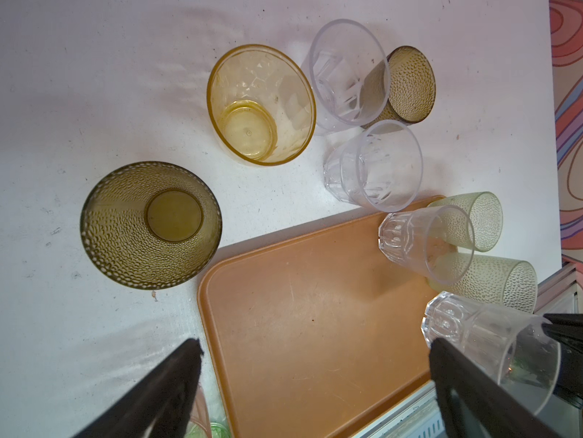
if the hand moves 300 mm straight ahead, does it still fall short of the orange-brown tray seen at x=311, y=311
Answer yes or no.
no
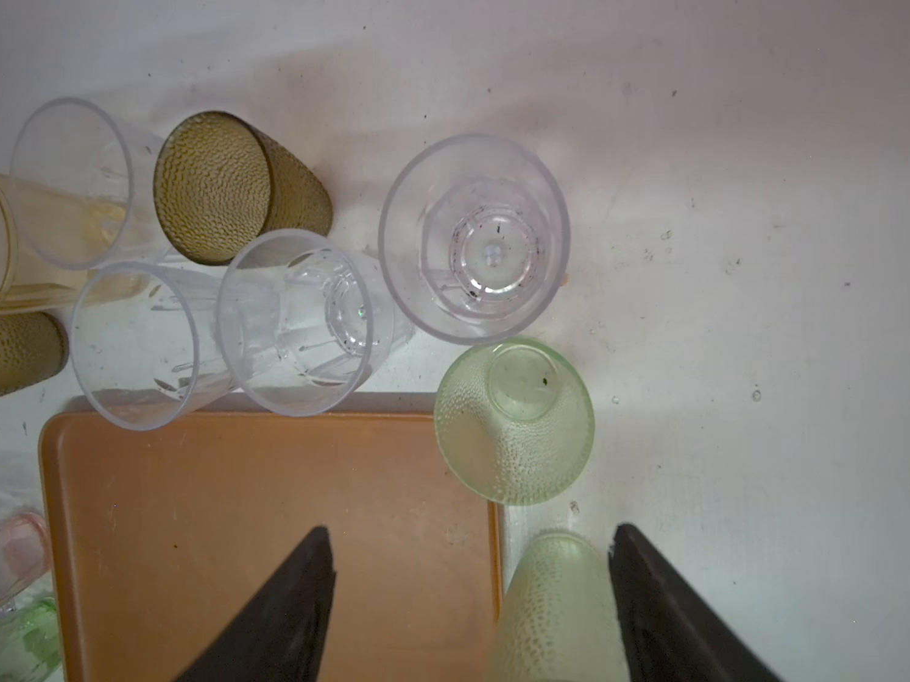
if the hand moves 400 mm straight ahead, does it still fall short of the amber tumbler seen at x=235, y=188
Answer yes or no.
no
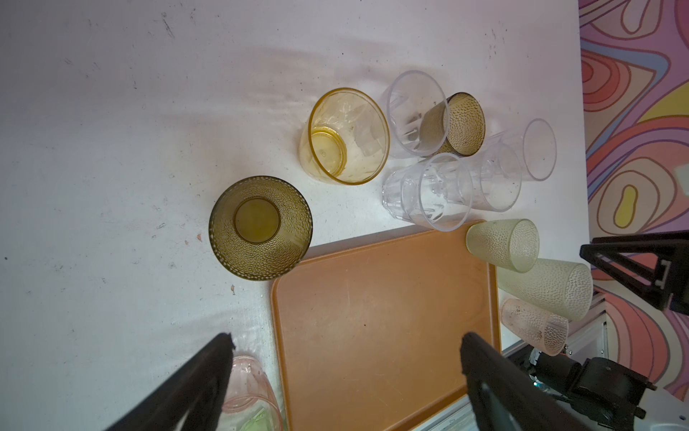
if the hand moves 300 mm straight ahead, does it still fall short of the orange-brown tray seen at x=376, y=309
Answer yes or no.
no
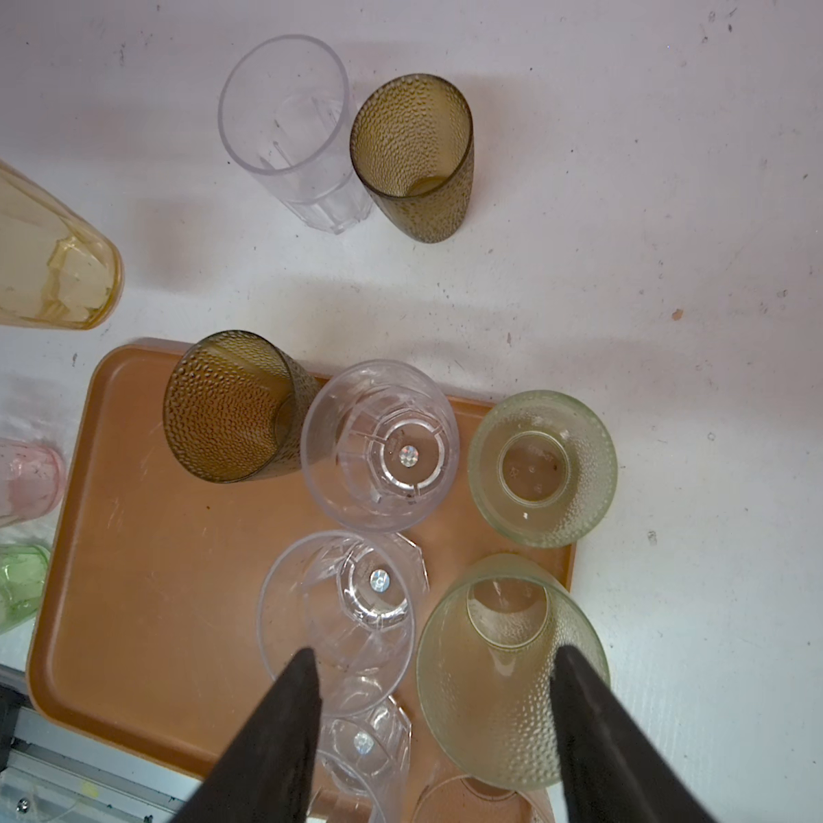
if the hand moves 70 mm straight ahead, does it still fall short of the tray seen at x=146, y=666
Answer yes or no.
yes
